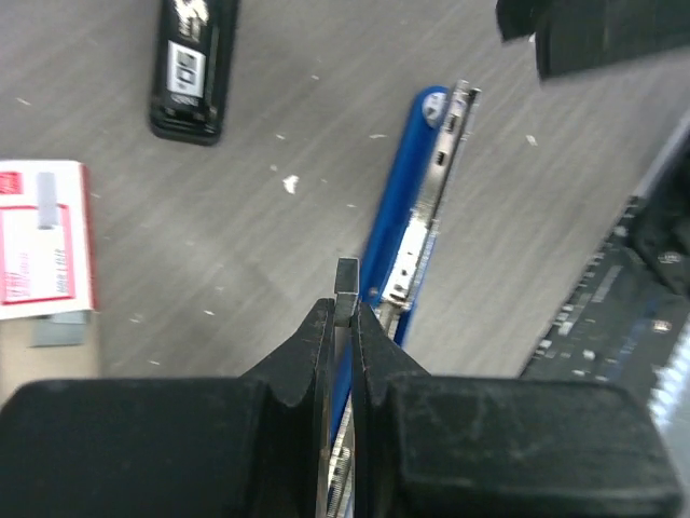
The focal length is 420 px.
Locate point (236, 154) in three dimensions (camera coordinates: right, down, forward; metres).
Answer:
(-0.059, -0.057, 0.229)

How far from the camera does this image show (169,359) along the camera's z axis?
207mm

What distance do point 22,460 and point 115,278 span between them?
0.633 feet

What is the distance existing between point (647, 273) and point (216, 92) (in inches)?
13.45

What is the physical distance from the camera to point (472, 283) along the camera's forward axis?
10.82 inches

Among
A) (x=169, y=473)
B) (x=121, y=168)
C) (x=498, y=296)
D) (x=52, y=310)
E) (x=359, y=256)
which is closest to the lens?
(x=169, y=473)

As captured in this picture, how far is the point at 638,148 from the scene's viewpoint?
34.8cm

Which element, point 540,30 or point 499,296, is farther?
point 499,296

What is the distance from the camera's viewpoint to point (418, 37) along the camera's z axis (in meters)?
0.28

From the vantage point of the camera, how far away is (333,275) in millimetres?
242

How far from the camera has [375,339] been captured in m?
0.10

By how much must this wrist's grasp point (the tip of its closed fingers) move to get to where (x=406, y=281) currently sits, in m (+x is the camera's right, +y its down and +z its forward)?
(0.036, -0.006, 0.079)

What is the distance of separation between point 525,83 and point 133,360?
1.031ft

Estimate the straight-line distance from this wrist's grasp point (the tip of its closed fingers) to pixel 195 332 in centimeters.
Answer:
9.9

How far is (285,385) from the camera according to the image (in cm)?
7.5

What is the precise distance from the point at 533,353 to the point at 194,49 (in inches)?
10.58

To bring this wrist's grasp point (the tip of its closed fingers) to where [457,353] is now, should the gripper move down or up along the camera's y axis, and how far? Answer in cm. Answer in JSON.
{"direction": "down", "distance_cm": 4.1}

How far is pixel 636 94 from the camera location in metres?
0.35

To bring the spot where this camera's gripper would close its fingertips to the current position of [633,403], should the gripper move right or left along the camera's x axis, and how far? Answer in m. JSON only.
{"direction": "right", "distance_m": 0.025}

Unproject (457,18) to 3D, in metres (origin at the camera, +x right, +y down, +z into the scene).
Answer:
(0.079, -0.169, 0.293)

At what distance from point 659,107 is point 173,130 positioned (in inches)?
15.61

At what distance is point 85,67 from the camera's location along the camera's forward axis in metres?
0.21

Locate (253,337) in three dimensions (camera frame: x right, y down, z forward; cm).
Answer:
(-4.8, 4.0, 22.2)

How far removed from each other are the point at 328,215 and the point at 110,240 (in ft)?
0.37

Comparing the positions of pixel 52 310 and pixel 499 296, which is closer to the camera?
pixel 52 310

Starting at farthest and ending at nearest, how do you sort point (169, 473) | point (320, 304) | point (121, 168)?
point (121, 168)
point (320, 304)
point (169, 473)
